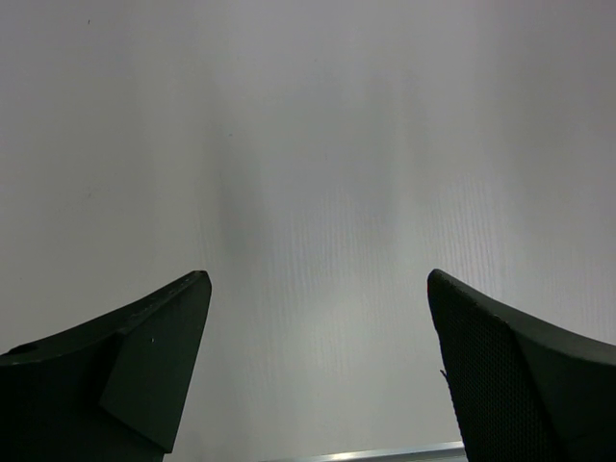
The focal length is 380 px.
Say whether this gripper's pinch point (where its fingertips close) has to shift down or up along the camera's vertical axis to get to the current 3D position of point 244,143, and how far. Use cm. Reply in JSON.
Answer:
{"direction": "up", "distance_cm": 9.5}

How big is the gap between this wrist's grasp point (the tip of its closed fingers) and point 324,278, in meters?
0.183

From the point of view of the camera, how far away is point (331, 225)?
0.328 m

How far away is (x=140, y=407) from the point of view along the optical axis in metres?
0.094

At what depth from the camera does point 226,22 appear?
1.048 feet

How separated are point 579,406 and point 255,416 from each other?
1.062 feet

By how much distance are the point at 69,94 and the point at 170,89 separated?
8.9 cm

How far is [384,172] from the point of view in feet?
1.068

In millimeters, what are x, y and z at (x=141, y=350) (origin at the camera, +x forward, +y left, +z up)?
(94, 43, -30)

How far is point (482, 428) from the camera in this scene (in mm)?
99

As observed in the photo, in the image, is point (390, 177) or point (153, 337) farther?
point (390, 177)

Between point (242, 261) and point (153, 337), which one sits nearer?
point (153, 337)

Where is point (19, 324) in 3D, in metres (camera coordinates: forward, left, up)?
(0.333, 0.263, -0.084)

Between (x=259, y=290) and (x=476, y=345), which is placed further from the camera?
(x=259, y=290)

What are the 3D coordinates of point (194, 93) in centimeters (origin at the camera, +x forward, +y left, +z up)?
(32.3, 10.2, 11.9)

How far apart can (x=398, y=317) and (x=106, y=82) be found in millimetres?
328

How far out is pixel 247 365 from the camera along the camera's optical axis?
33.5cm

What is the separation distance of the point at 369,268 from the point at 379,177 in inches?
3.12

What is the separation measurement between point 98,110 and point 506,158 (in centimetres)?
35.7

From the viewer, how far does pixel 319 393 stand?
1.104 ft

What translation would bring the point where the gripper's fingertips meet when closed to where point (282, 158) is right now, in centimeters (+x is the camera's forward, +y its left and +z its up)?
(17.6, 2.7, 8.2)

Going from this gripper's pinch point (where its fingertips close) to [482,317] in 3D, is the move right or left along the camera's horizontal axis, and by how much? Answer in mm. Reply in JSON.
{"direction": "right", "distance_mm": 44}

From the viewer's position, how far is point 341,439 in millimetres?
339

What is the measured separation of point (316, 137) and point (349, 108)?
3.8 centimetres

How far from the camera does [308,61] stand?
1.053 feet
